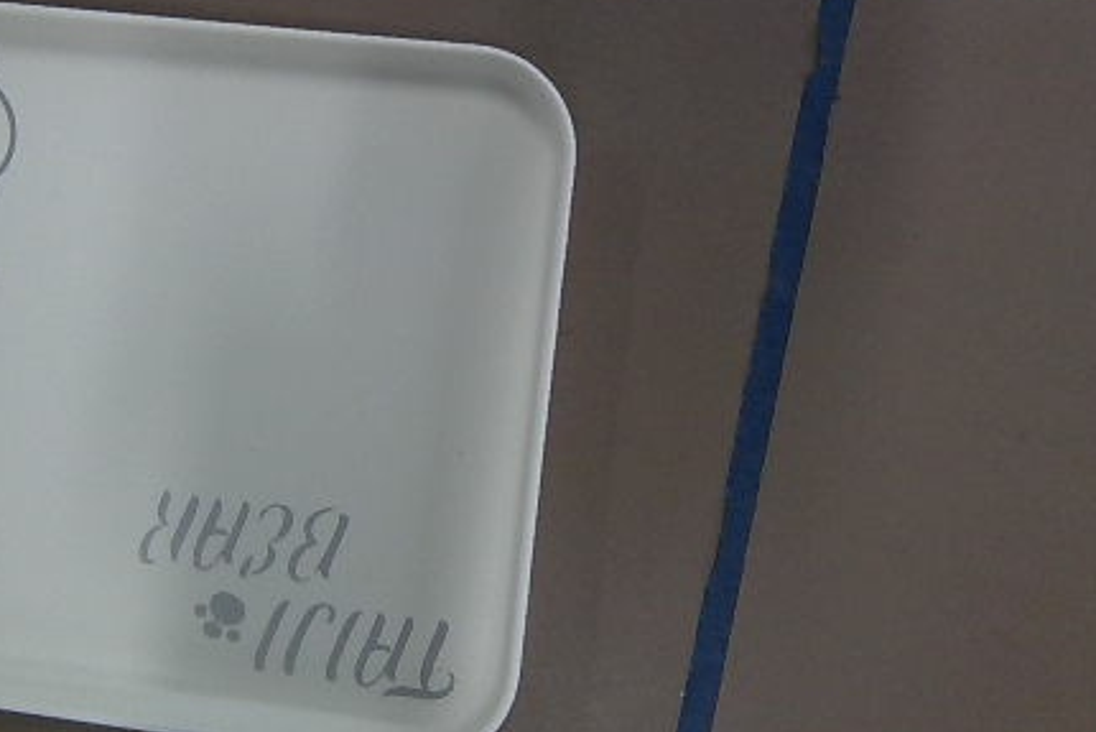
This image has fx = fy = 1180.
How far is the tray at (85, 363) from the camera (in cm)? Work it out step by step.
Real size ≈ 22.6 cm
Opposite edges: (40, 713), (116, 13)
Size in pixels = √((116 - 40)² + (713 - 13)²) = 704 px
Depth = focal length · real size / size in pixels = 1180 · 22.6 / 704 = 37.9 cm
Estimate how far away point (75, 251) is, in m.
0.384
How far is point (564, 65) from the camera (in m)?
0.373
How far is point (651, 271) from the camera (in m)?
0.368
